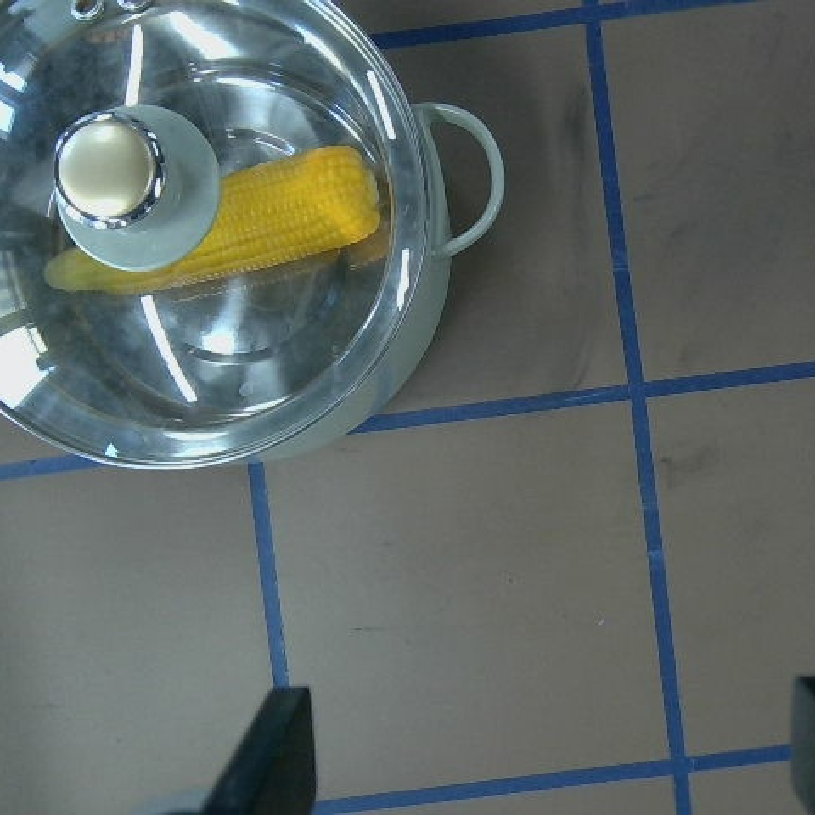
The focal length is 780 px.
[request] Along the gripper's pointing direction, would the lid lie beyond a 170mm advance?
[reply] yes
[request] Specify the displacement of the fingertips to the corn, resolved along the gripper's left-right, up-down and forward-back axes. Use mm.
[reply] left: 105mm, up: 138mm, forward: 247mm
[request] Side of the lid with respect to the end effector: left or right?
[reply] left
